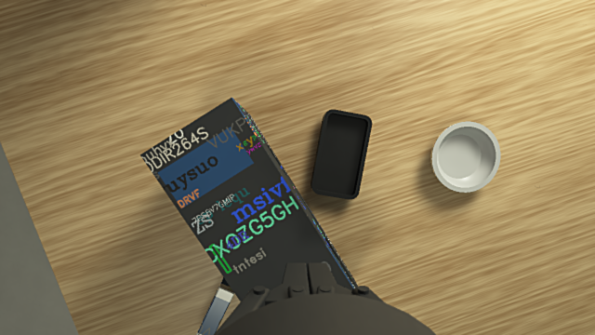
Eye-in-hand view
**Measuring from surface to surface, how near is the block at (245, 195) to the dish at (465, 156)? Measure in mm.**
about 118 mm

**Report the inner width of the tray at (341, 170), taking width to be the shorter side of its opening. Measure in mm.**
about 38 mm

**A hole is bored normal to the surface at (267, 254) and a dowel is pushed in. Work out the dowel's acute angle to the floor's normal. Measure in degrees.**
about 0°

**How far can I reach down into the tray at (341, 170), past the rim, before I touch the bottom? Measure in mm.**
about 8 mm

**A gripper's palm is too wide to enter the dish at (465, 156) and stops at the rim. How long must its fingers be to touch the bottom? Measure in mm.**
about 11 mm

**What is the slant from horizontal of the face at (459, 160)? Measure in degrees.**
about 0°

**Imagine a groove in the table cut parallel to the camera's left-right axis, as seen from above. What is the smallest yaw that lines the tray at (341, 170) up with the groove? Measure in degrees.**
about 80°

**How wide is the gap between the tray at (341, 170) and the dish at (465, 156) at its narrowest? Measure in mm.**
about 60 mm

